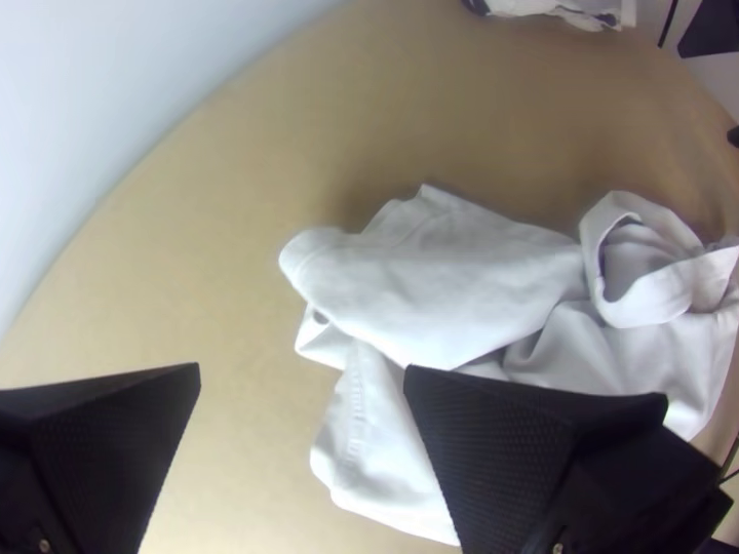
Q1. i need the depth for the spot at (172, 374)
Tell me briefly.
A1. Estimated at 0.081 m.

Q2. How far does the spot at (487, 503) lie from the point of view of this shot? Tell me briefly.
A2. Approximately 0.067 m.

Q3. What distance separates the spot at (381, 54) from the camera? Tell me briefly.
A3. Around 0.376 m.

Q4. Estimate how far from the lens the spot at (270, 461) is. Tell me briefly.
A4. 0.247 m or so.

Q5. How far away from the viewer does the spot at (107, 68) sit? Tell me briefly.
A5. About 0.322 m from the camera.

